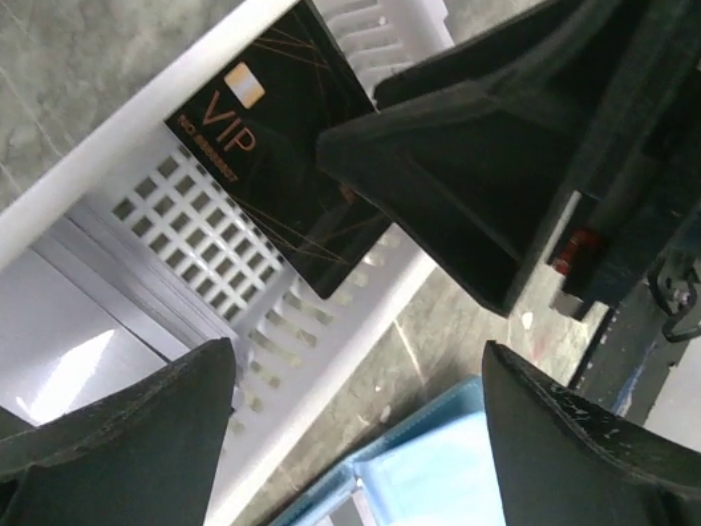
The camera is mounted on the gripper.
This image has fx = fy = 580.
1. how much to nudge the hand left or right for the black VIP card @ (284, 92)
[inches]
Left 1.0 in
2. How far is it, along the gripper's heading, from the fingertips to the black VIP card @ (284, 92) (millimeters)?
79 mm
